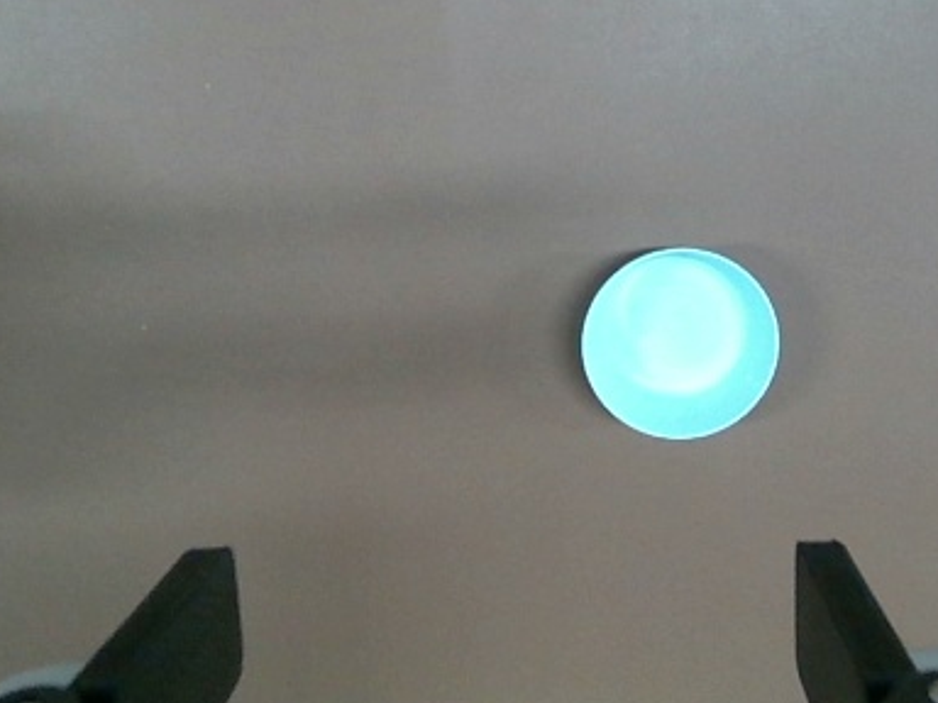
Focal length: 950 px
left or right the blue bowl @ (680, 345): Right.
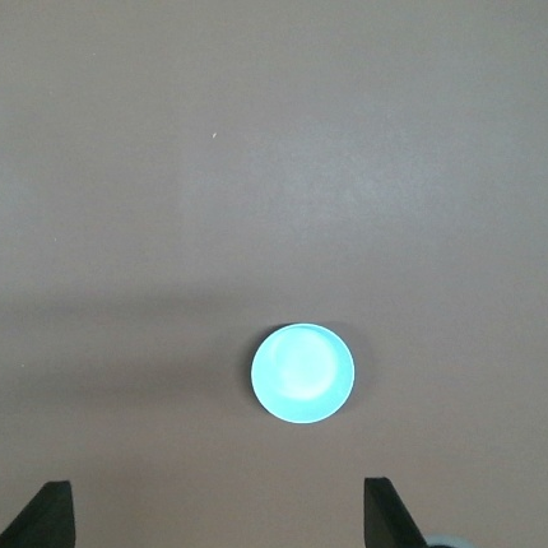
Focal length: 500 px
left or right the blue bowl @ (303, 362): Right.
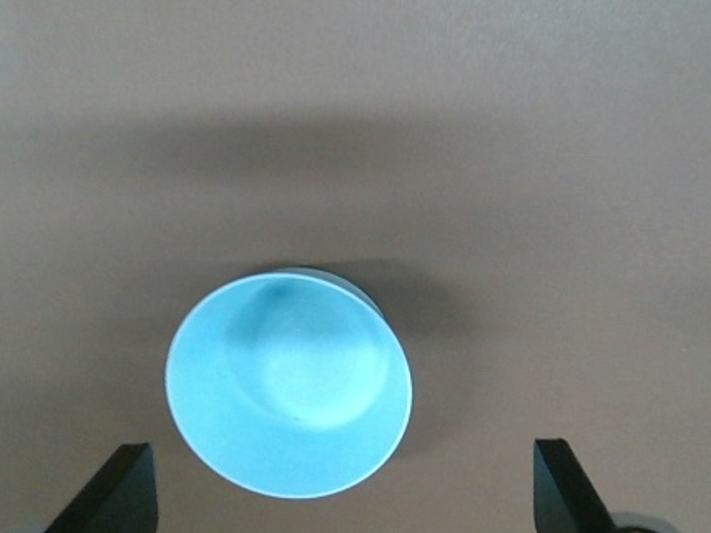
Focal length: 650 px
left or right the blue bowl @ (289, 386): Left.
